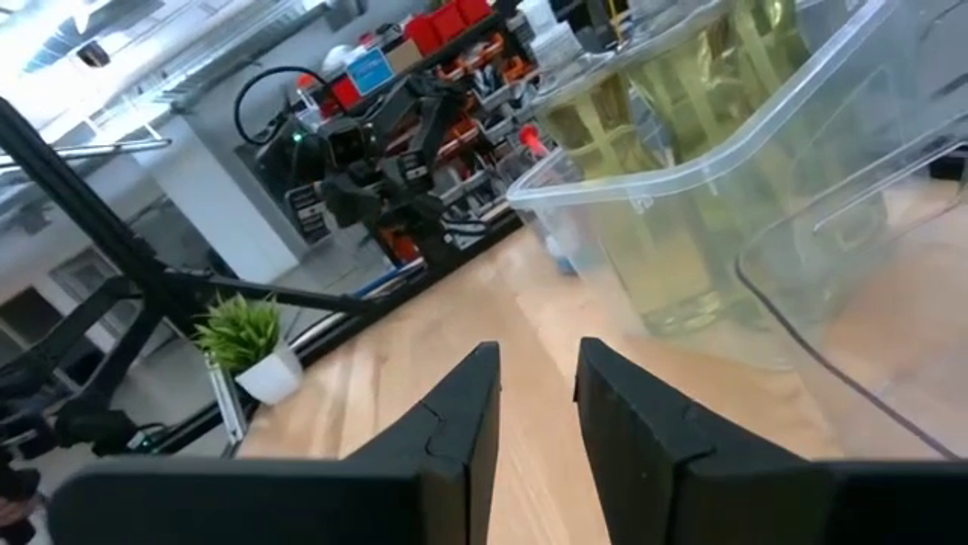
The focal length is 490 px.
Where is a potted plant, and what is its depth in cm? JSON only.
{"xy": [244, 345], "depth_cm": 66.6}
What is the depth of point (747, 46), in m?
0.27
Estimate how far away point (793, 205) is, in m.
0.26
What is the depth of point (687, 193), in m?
0.23
